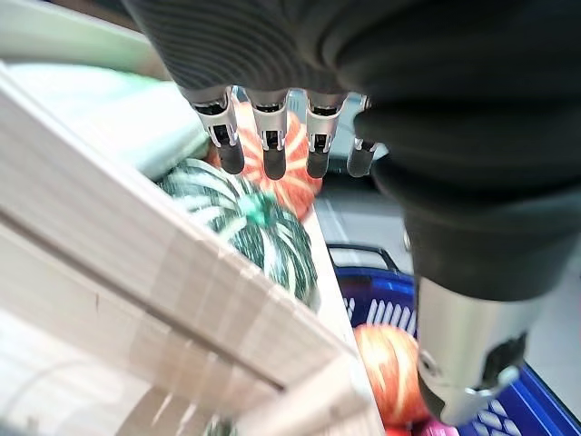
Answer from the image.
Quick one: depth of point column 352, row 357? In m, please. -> 0.240 m
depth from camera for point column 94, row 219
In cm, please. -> 17.0 cm
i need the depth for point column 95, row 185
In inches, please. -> 6.3 in
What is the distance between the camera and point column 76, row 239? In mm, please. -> 176 mm
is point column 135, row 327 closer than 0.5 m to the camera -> yes
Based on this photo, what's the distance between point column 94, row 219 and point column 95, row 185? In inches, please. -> 0.9 in
